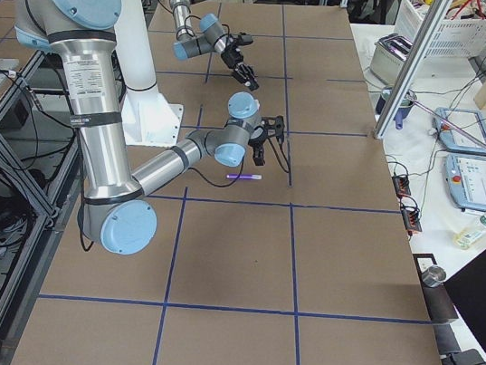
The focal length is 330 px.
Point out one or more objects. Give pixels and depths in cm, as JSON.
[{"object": "black monitor", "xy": [483, 294], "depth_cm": 86.0}, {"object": "small metal cup", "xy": [433, 276], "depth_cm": 108.5}, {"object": "green handled reacher grabber", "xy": [473, 138], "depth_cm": 144.3}, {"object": "dark blue pot with lid", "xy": [405, 111], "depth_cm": 164.2}, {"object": "white plastic basket", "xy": [469, 27], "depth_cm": 184.8}, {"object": "plastic bottle yellow liquid", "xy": [466, 236], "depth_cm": 121.2}]
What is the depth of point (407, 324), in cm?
98.7
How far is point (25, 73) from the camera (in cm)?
181.8
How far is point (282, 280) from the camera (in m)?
1.069
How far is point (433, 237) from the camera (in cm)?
128.4
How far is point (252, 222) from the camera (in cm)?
119.2
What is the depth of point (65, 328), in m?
0.983
